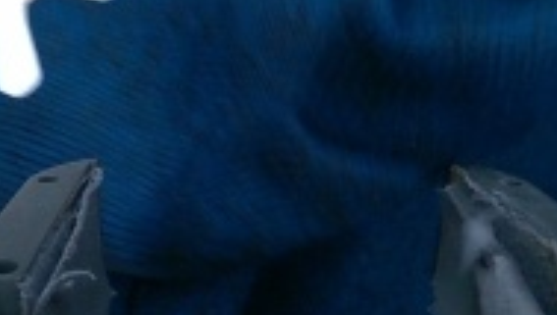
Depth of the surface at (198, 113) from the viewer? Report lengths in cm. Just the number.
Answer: 16.5
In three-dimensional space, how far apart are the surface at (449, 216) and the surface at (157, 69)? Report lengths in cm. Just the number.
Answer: 9.1
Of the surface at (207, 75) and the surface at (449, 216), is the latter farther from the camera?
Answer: no
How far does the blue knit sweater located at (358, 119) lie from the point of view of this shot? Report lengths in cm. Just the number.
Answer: 16.9
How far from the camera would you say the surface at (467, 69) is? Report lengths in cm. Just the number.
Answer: 16.5
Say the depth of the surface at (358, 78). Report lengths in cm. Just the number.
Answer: 16.6
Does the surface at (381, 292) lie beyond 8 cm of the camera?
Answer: yes
